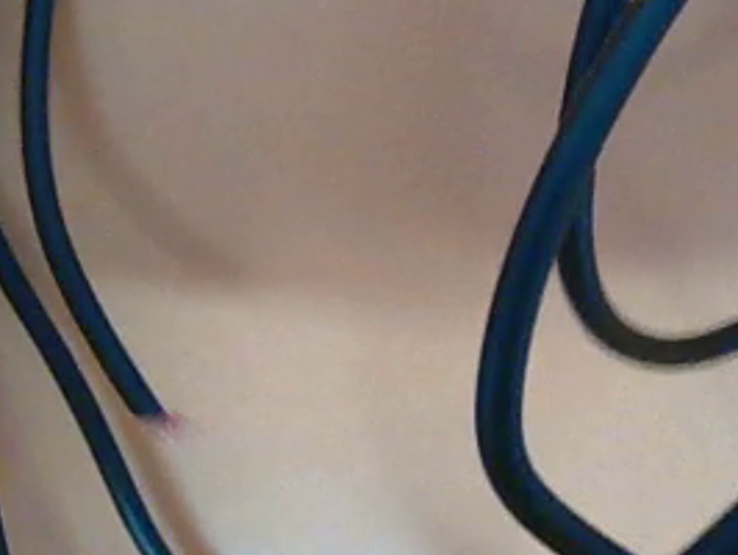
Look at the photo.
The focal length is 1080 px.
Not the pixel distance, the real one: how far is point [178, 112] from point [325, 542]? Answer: Straight-line distance, point [178, 112] to point [325, 542]: 5.6 cm.
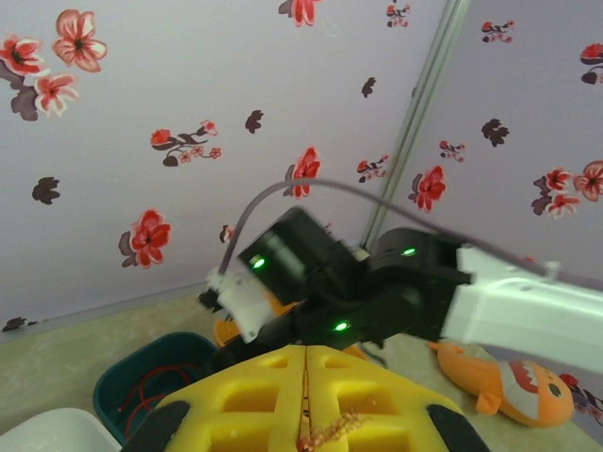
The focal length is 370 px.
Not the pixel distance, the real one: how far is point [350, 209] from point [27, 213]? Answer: Straight-line distance, point [350, 209] to point [27, 213]: 66.9 cm.
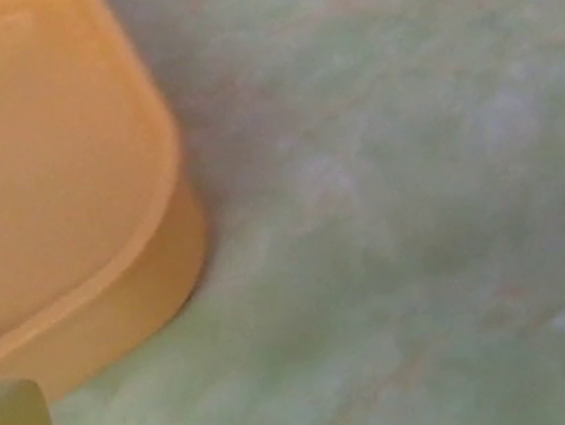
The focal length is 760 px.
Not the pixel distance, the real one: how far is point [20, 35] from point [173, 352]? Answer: Straight-line distance, point [20, 35] to point [173, 352]: 18.9 cm.
